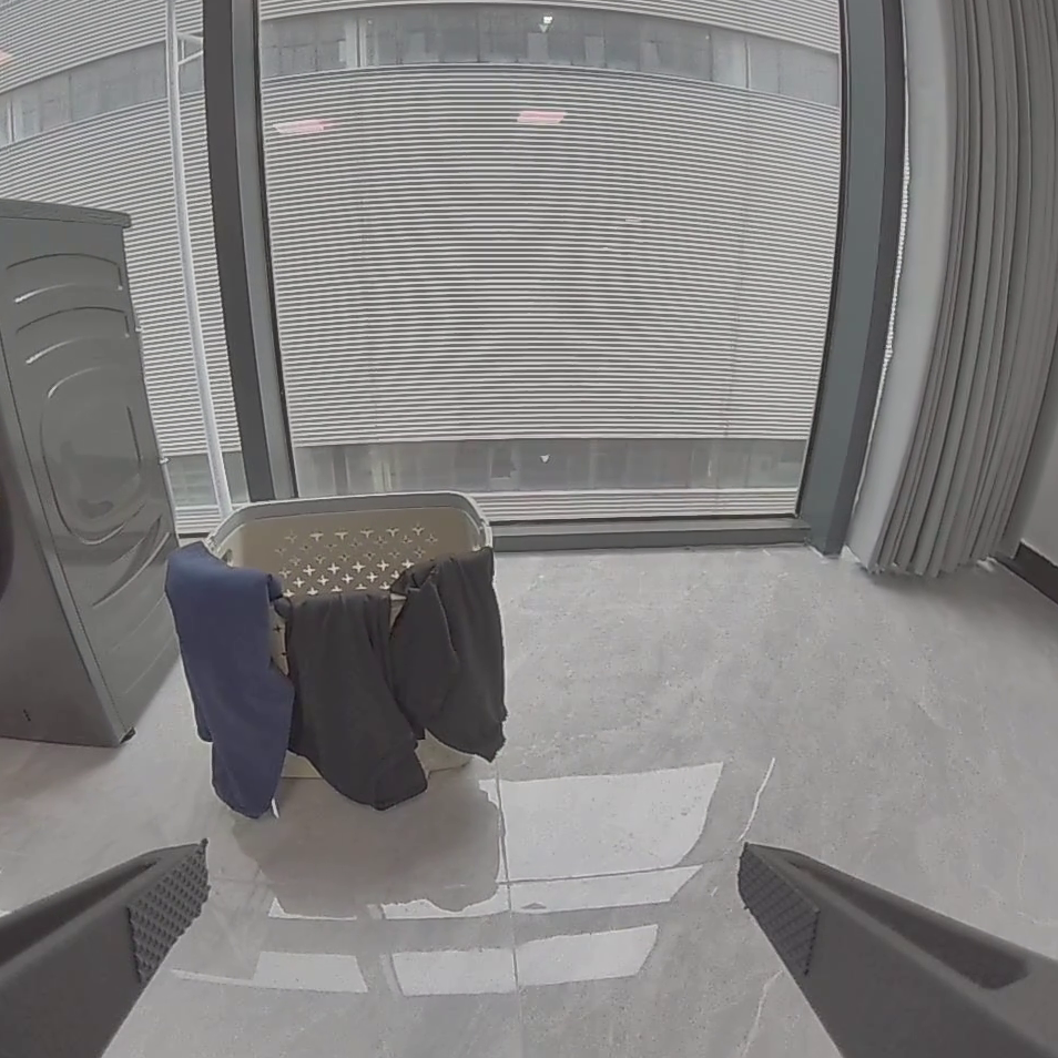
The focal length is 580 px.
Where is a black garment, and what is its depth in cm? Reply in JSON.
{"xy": [446, 642], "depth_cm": 63.6}
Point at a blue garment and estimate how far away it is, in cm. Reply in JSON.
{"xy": [224, 607], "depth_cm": 62.1}
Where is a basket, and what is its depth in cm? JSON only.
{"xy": [313, 541], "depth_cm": 88.6}
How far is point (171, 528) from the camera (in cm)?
105.2
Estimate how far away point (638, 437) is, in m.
1.436
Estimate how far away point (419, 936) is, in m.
0.589
